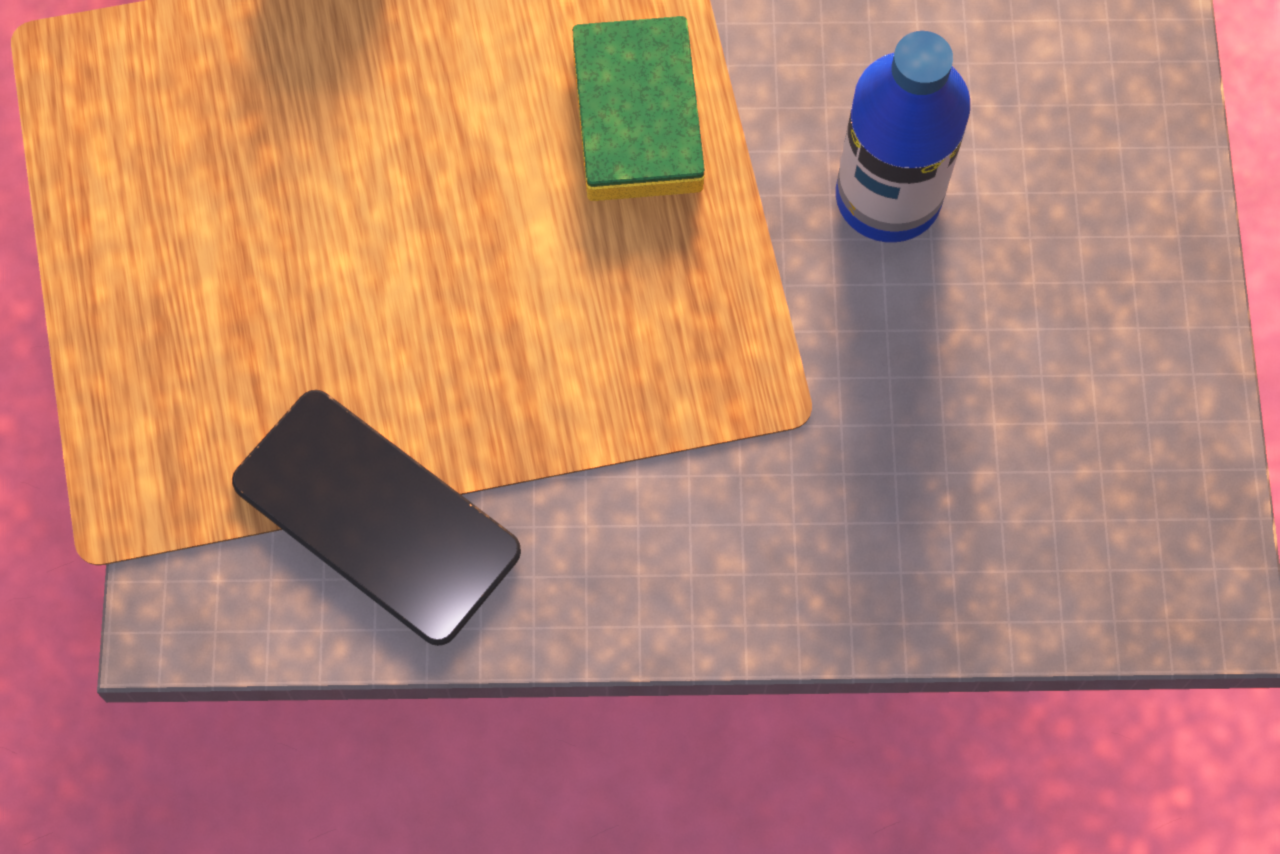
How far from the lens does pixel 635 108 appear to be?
49.34 inches

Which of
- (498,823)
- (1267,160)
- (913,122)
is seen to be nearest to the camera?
(913,122)

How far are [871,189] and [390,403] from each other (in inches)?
11.36

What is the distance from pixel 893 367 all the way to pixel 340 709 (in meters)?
0.761

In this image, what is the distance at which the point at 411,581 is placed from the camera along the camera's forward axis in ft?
3.851

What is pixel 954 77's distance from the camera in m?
1.149

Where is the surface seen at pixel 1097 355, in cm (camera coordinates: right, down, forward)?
(25.5, -4.0, 123.3)

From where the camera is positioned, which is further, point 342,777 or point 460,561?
point 342,777

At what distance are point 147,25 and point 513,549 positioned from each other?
1.288ft

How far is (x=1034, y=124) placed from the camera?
1.282 meters

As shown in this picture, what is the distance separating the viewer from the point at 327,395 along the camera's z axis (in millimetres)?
1211

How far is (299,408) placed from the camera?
3.961ft

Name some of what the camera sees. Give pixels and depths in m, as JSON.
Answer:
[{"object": "phone", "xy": [377, 517], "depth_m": 1.186}]

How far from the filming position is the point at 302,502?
3.900 ft

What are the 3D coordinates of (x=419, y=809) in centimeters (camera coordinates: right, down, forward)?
(-18.0, 31.2, 179.9)

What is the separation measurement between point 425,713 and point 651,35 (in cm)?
74.6

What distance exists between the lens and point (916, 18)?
1306mm

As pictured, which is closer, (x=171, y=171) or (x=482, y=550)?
(x=482, y=550)
